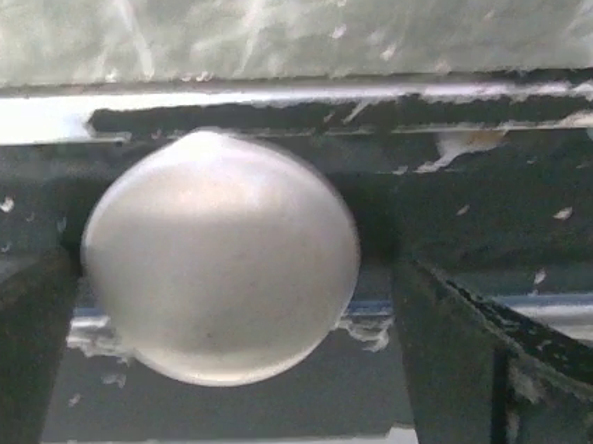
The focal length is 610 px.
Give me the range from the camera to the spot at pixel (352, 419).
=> The picture puts the spot at pixel (352, 419) at a depth of 7.3 inches.
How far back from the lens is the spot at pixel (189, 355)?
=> The spot at pixel (189, 355) lies at roughly 5.3 inches from the camera.
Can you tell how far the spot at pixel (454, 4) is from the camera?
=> The distance between the lens and the spot at pixel (454, 4) is 4.6 inches.
